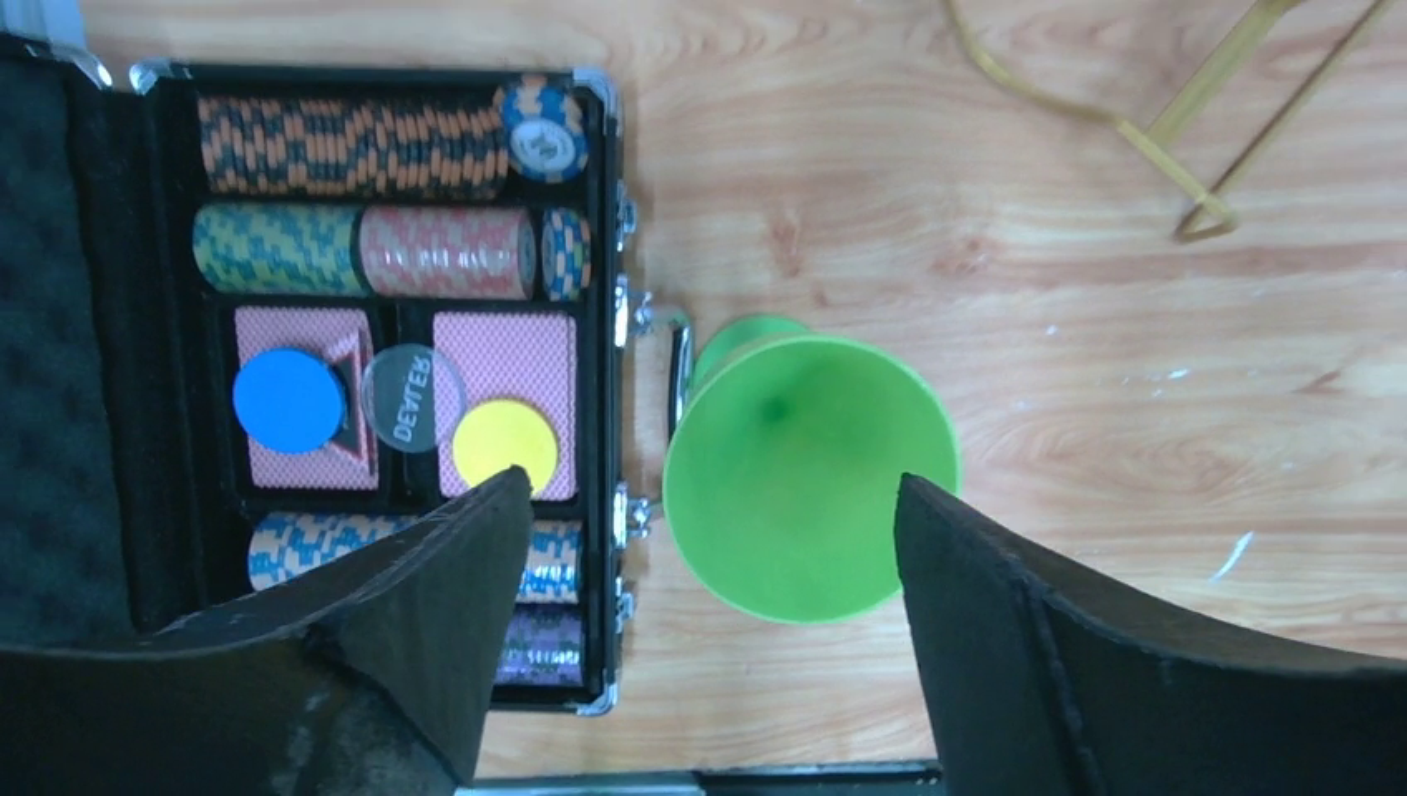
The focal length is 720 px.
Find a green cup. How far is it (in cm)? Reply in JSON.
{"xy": [783, 498], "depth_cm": 25.0}
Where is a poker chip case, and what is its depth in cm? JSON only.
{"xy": [133, 307], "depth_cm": 31.4}
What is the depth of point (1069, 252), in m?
0.349
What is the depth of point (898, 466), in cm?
22.4
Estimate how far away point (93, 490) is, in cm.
31.8
